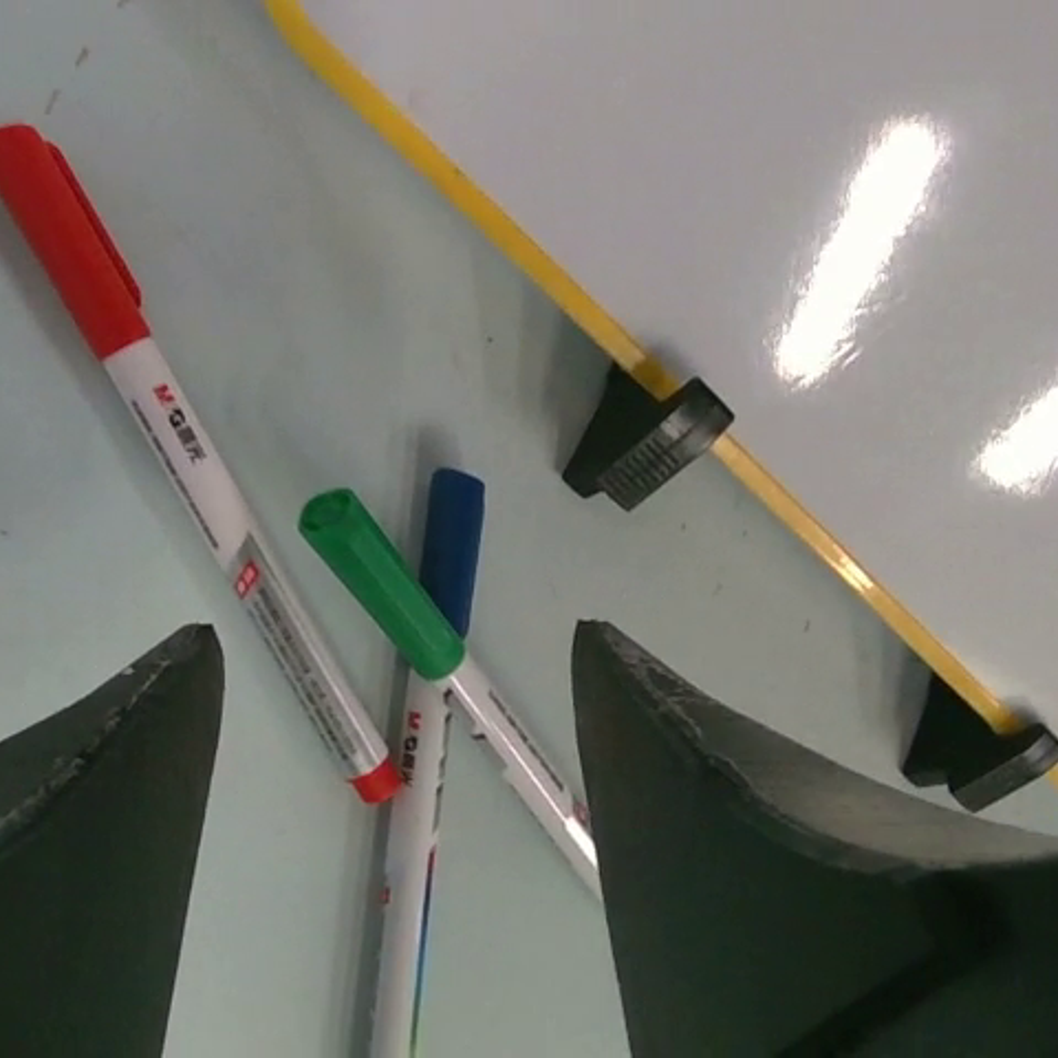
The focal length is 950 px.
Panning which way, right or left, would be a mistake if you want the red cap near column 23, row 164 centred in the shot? right
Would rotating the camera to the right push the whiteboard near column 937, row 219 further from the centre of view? no
